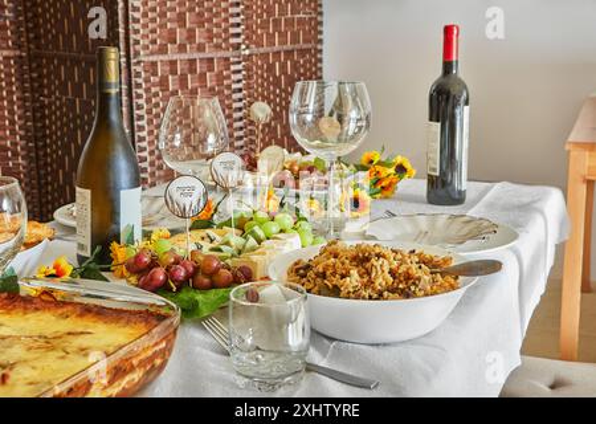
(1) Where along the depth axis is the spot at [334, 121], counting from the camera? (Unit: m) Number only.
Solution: 1.79
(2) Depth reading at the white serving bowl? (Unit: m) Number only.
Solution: 1.35
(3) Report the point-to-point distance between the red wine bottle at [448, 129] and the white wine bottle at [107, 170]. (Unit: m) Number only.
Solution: 0.70
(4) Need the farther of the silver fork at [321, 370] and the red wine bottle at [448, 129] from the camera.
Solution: red wine bottle
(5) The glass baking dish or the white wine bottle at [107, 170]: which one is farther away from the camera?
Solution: white wine bottle
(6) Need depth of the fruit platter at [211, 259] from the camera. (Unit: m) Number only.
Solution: 1.48
